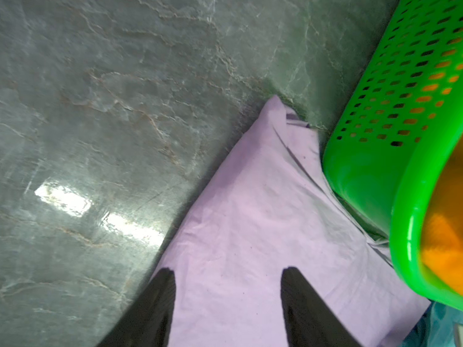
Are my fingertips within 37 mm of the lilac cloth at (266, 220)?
No.
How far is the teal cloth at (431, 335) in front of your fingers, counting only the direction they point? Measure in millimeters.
99
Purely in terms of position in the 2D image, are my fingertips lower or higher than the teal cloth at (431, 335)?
Higher.
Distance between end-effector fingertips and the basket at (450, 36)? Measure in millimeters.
192
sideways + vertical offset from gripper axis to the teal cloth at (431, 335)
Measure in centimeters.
right by 30.3 / down by 26.1
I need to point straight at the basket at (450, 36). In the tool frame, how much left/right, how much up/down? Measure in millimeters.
right by 143 / up by 94
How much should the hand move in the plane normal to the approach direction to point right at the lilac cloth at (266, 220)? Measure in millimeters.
right by 37 / down by 33
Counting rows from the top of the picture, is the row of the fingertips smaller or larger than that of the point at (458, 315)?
Smaller.
